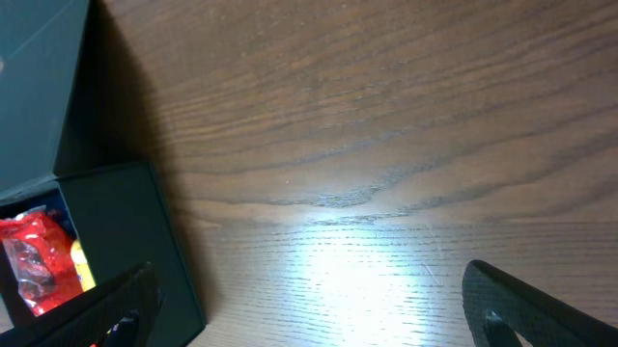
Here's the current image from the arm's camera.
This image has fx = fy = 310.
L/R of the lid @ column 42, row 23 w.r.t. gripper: Left
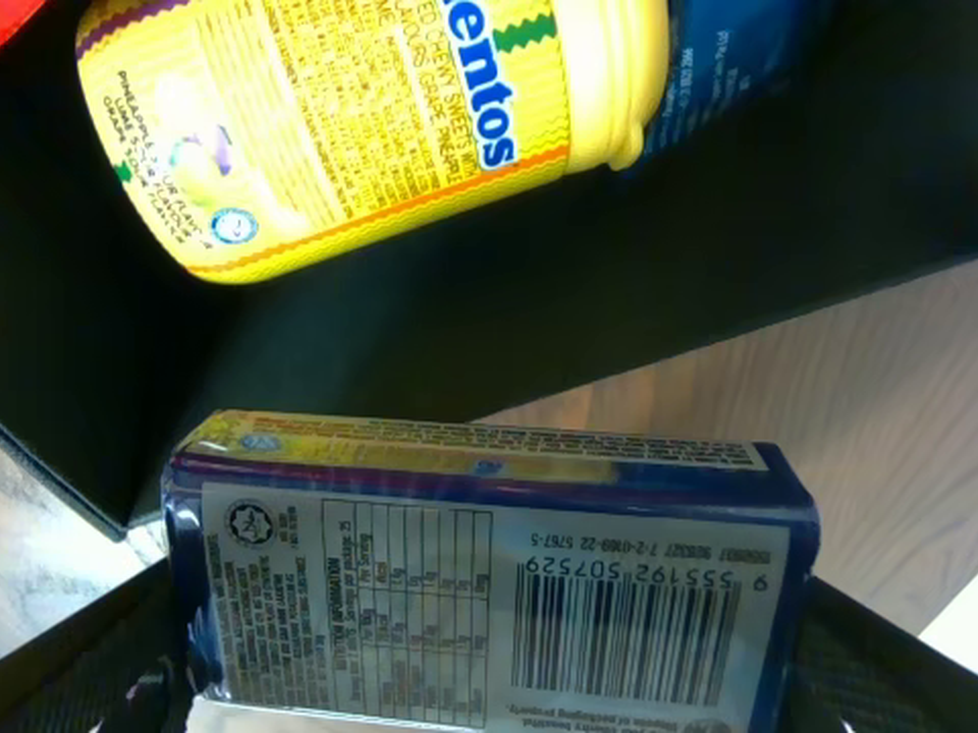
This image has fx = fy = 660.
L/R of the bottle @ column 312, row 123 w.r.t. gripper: Left
